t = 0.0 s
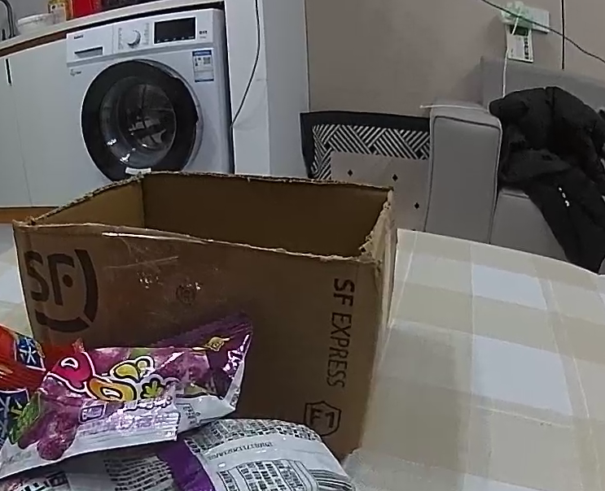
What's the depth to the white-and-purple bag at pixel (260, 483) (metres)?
0.16 m

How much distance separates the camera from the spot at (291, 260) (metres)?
0.23 m

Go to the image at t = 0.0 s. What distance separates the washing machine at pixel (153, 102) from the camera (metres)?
1.86 m

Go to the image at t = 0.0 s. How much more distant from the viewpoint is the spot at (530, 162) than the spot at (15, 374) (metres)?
1.15 m

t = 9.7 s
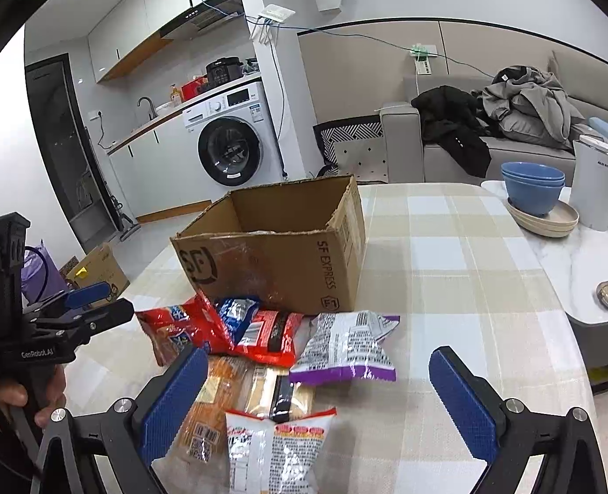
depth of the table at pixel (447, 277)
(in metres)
0.31 m

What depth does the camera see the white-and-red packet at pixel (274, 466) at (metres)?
0.14 m

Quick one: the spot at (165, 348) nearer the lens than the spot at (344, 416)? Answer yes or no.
no

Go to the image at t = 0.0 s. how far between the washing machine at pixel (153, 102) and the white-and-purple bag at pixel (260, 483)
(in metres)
1.91 m

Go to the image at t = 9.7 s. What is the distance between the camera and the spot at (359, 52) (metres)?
1.66 m

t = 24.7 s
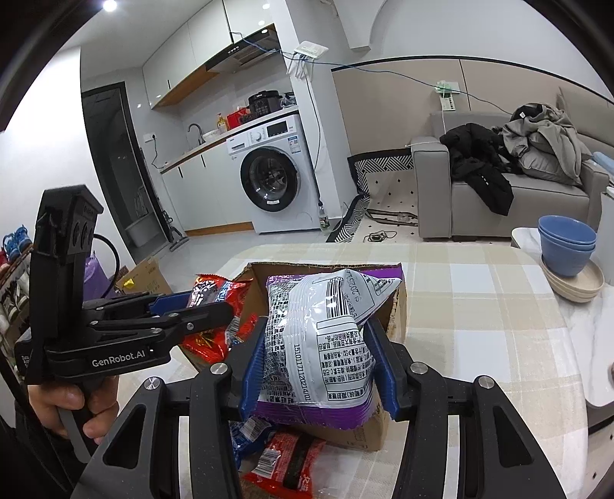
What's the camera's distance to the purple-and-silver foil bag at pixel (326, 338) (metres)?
0.09 m

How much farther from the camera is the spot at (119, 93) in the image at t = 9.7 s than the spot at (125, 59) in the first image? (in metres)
0.39 m

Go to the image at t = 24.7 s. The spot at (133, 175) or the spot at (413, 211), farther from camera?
the spot at (133, 175)

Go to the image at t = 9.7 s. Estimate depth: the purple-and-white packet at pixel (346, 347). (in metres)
0.20 m

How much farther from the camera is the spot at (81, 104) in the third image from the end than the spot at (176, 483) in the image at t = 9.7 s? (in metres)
1.76 m

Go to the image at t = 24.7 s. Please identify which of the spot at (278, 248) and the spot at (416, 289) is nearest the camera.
the spot at (416, 289)

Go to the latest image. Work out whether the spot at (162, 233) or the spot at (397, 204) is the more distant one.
the spot at (162, 233)

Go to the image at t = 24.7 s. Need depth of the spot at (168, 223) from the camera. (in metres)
2.51 m

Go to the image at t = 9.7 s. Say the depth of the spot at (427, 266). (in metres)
0.34 m

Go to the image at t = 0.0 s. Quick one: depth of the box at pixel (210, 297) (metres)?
0.24 m

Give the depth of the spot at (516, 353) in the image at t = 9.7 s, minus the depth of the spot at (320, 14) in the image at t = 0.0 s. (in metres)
-1.89 m

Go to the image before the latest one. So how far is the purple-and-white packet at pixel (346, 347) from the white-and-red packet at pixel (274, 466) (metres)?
0.11 m

